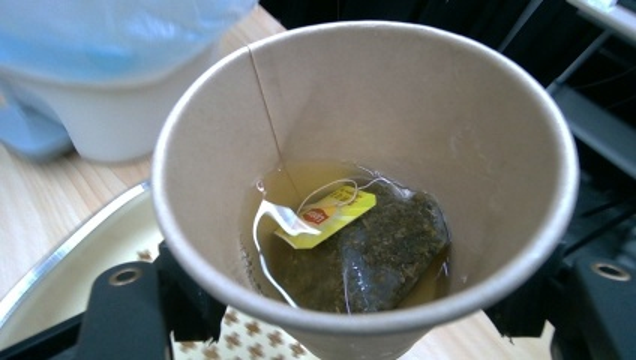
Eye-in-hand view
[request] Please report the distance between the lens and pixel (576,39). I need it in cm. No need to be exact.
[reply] Roughly 160 centimetres from the viewpoint.
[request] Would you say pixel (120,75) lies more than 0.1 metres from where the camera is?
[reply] Yes.
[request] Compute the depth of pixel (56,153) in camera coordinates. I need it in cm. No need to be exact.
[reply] Around 29 centimetres.
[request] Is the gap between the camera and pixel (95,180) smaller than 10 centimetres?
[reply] No.
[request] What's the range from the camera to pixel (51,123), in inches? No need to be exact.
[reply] Its depth is about 12 inches.
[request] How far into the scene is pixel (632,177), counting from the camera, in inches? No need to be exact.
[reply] I'd estimate 63 inches.
